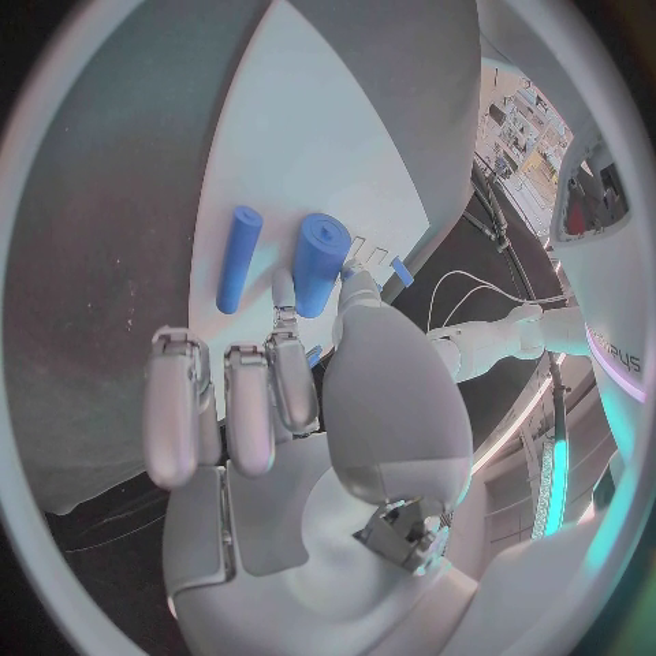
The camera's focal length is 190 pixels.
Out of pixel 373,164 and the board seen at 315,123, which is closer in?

The board seen at 315,123.

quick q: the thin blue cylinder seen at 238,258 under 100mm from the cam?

Yes.

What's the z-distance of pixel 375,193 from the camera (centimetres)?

13.6cm.

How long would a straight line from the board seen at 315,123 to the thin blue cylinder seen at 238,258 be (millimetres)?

64mm.

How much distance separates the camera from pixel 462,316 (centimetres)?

62.4cm.

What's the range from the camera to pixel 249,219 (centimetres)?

7.2cm.

